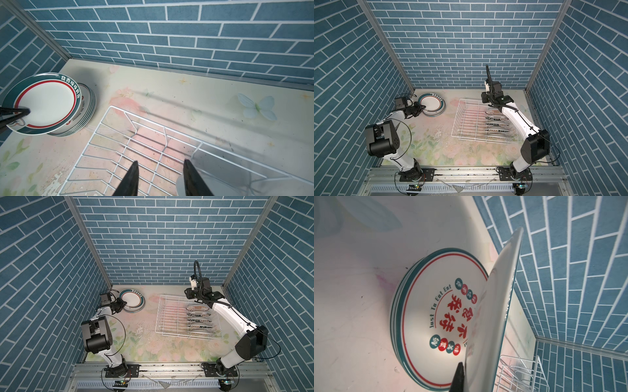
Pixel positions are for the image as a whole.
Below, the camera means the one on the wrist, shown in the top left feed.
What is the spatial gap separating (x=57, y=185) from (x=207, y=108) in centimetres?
53.5

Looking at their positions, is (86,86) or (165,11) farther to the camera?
(86,86)

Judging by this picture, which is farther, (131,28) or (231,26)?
(131,28)

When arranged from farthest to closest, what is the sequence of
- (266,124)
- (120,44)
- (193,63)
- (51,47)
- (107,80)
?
(51,47) > (107,80) > (120,44) > (193,63) > (266,124)

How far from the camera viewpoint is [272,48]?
0.313 metres

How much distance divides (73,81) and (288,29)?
63.6cm

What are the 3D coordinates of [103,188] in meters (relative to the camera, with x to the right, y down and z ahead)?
(-0.164, 0.236, 0.323)

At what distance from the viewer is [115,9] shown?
353 mm

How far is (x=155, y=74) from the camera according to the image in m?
0.476

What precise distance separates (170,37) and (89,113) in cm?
38.1

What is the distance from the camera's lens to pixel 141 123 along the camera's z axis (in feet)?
1.288

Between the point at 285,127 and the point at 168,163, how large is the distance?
0.354 meters

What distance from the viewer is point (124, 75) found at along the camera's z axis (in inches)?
19.87

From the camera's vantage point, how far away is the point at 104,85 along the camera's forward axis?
1.627 feet

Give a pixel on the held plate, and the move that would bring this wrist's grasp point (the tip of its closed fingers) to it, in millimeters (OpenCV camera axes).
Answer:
(45,103), offset (-372, -49, 267)

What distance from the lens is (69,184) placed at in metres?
0.342

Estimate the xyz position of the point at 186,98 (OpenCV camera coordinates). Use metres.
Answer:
(0.100, -0.012, 0.405)

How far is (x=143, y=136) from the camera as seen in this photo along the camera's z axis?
372 millimetres
